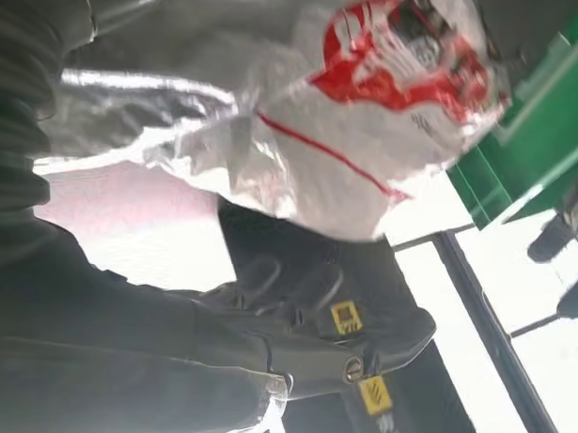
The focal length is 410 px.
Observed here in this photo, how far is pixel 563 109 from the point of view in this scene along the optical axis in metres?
0.327

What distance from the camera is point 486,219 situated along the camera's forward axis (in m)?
0.443

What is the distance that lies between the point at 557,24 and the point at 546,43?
0.062 ft

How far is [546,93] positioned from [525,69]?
1.11 inches

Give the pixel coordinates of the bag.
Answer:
(343, 116)

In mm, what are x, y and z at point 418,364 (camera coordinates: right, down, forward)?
(105, 120, 315)

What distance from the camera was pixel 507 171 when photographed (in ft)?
1.308

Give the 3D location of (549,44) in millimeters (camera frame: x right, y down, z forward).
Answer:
(215, -142, 316)

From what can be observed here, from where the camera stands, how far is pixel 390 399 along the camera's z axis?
0.302 m

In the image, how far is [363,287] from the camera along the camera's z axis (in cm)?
34.2

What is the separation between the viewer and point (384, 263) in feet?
1.158

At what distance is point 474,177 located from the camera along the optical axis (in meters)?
0.444

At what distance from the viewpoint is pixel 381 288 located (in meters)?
0.342

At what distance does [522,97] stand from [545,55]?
0.145 feet
